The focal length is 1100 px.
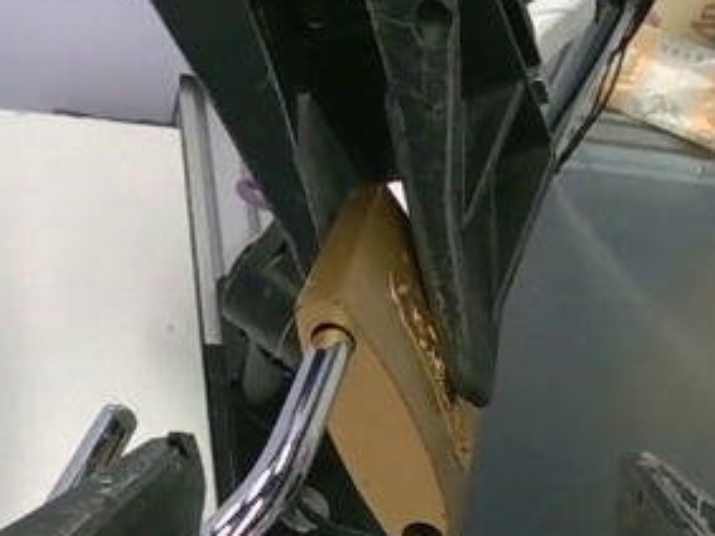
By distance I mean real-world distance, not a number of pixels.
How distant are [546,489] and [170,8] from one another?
528 mm

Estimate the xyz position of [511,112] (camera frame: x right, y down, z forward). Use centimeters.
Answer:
(3.6, -3.6, 25.6)

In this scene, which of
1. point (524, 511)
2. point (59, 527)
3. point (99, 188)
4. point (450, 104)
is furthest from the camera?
point (99, 188)

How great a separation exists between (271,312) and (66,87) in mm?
368

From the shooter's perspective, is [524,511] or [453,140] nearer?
[453,140]

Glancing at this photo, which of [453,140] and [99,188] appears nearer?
[453,140]

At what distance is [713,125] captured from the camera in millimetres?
1022

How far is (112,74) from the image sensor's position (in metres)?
0.856

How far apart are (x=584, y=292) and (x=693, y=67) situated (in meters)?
0.321

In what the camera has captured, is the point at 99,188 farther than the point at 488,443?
Yes

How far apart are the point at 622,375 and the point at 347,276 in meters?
0.623

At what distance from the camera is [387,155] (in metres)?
0.283

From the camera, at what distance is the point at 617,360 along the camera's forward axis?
801 mm

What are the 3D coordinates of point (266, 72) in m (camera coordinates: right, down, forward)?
(-0.019, -0.041, 0.237)

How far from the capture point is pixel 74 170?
2.561 ft

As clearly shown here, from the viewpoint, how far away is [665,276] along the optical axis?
0.882 meters

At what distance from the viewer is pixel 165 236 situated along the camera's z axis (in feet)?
2.496

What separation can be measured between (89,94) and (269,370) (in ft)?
1.123

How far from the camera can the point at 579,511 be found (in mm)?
694

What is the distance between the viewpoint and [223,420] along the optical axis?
665 millimetres

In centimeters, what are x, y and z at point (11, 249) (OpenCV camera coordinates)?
(-21.9, -1.1, 71.7)

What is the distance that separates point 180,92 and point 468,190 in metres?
0.655

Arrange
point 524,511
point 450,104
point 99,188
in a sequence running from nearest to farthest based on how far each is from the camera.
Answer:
point 450,104
point 524,511
point 99,188
